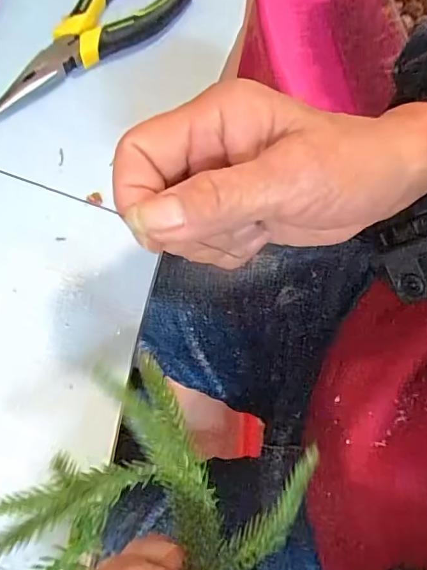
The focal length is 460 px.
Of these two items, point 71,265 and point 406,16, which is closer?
point 71,265

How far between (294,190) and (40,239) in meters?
0.15

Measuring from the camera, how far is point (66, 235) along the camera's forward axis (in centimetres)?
25.0

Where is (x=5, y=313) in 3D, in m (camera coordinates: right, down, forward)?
(-0.107, 0.015, 0.234)

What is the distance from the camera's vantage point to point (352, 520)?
0.24 m

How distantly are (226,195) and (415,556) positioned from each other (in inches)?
7.41

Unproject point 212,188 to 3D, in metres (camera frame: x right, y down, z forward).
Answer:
(0.000, -0.033, 0.156)

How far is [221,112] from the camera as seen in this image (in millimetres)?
162

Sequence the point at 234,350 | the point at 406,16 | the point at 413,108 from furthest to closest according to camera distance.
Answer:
the point at 406,16 → the point at 234,350 → the point at 413,108

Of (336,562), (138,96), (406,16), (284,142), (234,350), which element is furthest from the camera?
(406,16)

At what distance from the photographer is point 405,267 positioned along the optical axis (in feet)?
0.71

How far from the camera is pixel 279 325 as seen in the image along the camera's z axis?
38.1 cm

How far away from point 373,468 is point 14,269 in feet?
0.71

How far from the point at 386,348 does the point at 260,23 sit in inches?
24.20

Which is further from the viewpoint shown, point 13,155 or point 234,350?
point 234,350

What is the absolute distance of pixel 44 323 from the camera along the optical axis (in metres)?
0.23

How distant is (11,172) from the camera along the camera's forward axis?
260 millimetres

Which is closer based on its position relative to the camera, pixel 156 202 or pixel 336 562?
pixel 156 202

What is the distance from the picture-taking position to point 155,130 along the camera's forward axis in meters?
0.17

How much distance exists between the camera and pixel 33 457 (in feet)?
0.70

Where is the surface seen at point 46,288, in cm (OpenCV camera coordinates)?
(-8.8, 0.2, 24.0)

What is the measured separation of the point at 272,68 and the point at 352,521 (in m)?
0.65

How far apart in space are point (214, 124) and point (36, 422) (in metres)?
0.16
